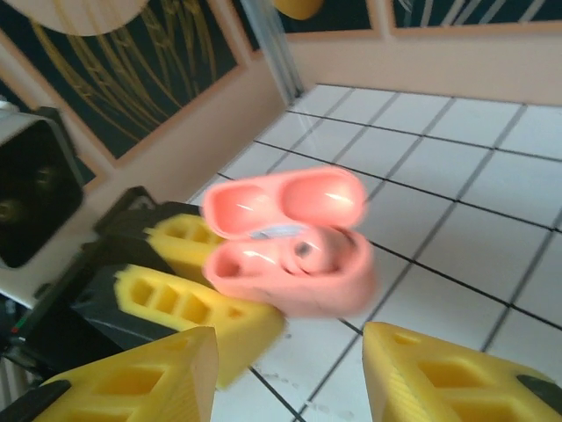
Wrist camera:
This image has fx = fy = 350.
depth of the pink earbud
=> ~103 millimetres
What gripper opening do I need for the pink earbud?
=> ~14 millimetres
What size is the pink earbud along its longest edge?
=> ~20 millimetres
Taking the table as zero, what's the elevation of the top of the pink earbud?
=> ~269 millimetres
